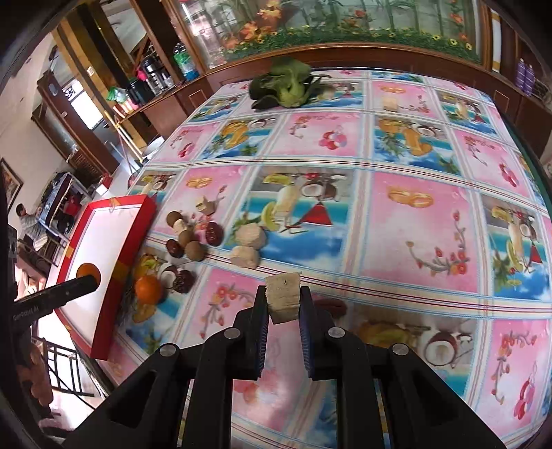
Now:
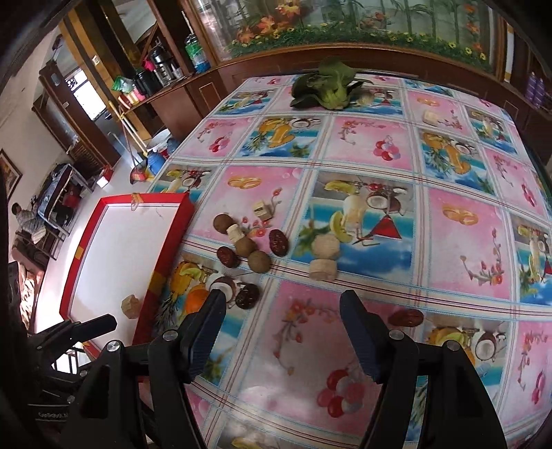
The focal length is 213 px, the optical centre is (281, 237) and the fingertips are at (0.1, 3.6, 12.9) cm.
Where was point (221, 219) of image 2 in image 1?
[173, 215]
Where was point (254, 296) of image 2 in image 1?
[187, 281]
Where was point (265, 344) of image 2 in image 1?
[195, 325]
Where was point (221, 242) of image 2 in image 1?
[172, 236]
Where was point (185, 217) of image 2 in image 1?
[148, 216]
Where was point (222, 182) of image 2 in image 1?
[182, 184]
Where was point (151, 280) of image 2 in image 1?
[114, 269]
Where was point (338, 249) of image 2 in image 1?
[260, 237]
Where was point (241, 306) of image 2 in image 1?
[178, 291]
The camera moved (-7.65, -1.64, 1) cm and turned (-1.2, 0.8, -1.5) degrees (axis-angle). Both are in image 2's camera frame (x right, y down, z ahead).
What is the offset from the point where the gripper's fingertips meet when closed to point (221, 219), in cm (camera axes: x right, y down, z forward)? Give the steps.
Match in image 1: (173, 215)
Lens distortion: too large to triangulate
Depth by eye ≈ 23.7 cm
Right of the camera ≈ -6.9 cm
Down from the camera ≈ -2.1 cm
Offset = (right, down, depth) − fingertips = (-6.9, -2.1, 23.7) − (0.1, 3.6, 12.9) = (-7.0, -5.7, 10.8) cm
If I closed now, would that point be between the fingertips? no
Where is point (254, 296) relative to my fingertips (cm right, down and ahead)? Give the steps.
Match in image 1: (187, 281)
Lens distortion: too large to triangulate
Depth by eye ≈ 19.2 cm
Right of the camera ≈ -2.6 cm
Down from the camera ≈ 5.4 cm
Offset = (right, down, depth) − fingertips = (-2.6, 5.4, 19.2) − (0.1, 3.6, 12.9) = (-2.7, 1.8, 6.3) cm
If I closed now, would that point be between the fingertips? no
